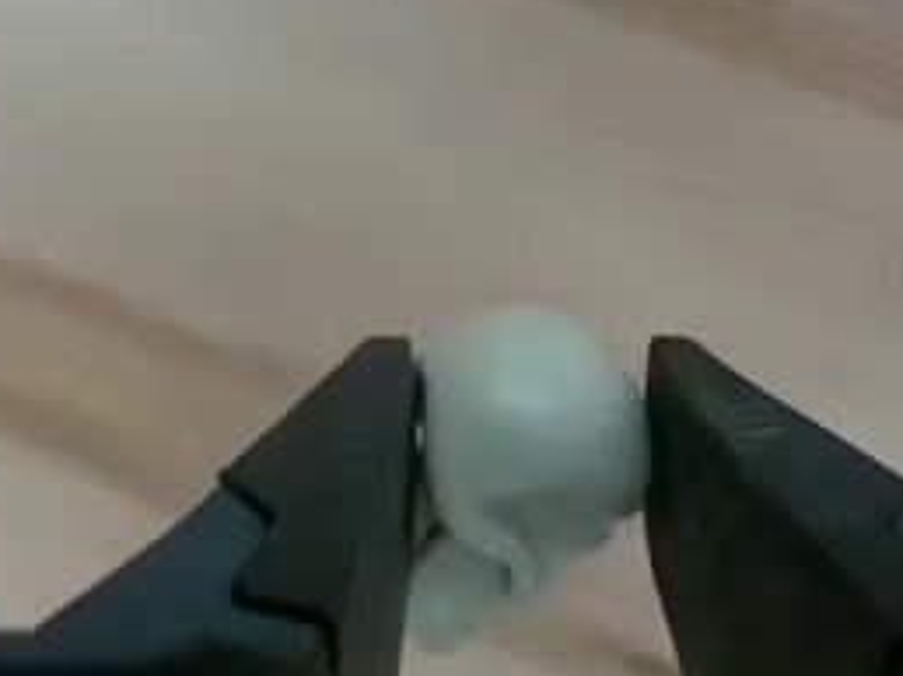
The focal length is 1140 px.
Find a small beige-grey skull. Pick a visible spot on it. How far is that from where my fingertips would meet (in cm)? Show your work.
Where the fingertips would meet: at (557, 404), depth ≈ 10.9 cm
Small beige-grey skull: at (526, 429), depth ≈ 9.8 cm
Forward = object depth − fingertip depth = 9.8 − 10.9 = -1.1 cm
Right of the fingertips ≈ -0.4 cm
Down from the fingertips ≈ 0.0 cm
Straight-line distance = √(forward² + right² + down²) = √((-1.1)² + (-0.4)² + 0.0²) = 1.2 cm
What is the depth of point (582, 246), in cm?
13.1
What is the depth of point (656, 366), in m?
0.101
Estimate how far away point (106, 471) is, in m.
0.147
